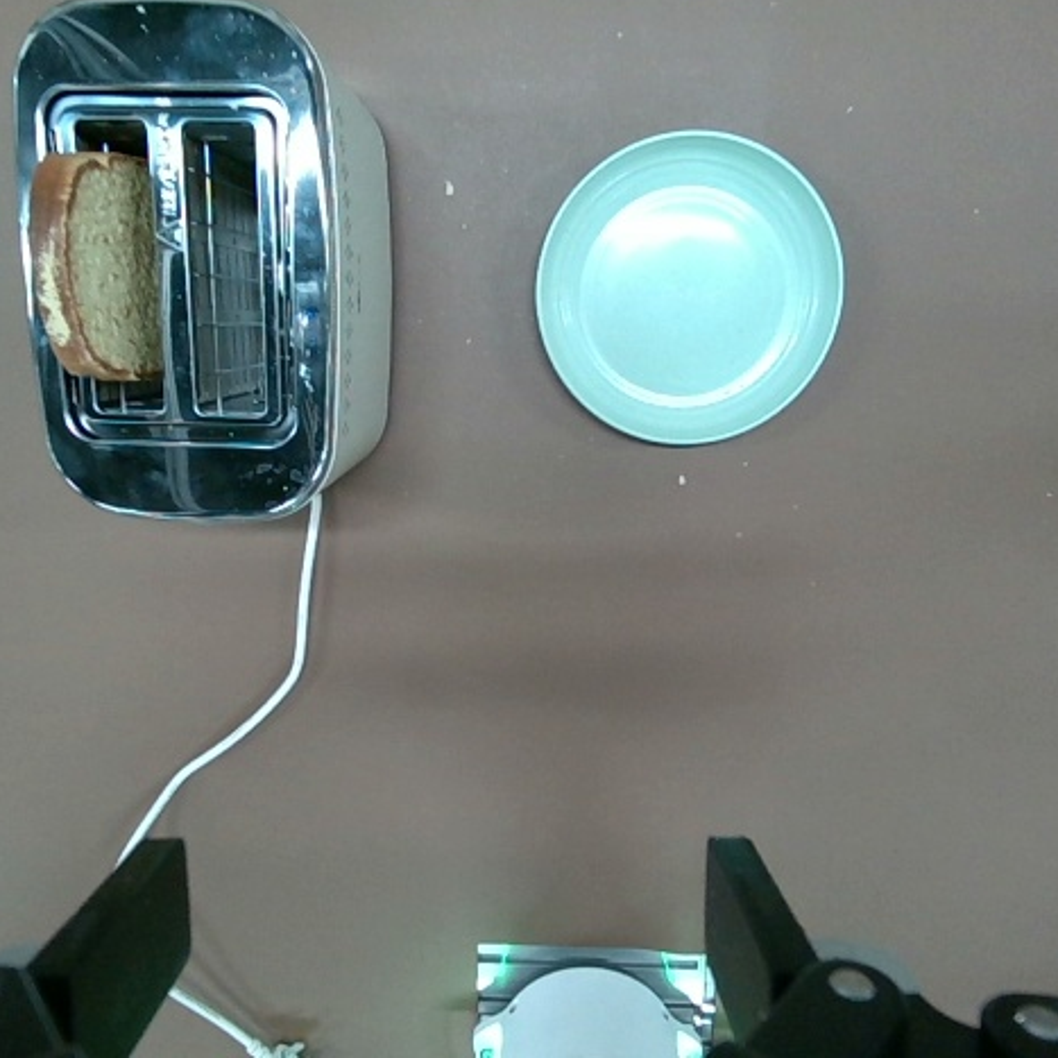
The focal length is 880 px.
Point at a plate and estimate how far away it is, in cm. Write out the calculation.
Position in the image: (692, 277)
Edge pixels: (689, 132), (689, 442)
Size in the image = 442 − 132 = 310 px
True size ≈ 19.8 cm
Distance = focal length × true size ÷ size in the image = 880 × 19.8 ÷ 310 = 56.2 cm
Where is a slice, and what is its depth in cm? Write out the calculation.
Position in the image: (94, 220)
Edge pixels: (88, 152), (104, 378)
Size in the image = √((104 − 88)² + (378 − 152)²) = 227 px
True size ≈ 10.1 cm
Distance = focal length × true size ÷ size in the image = 880 × 10.1 ÷ 227 = 39.2 cm
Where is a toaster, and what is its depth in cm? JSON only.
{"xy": [263, 406], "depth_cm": 44.2}
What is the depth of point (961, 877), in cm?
68.4
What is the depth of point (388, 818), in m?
0.69
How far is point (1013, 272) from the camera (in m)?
0.58
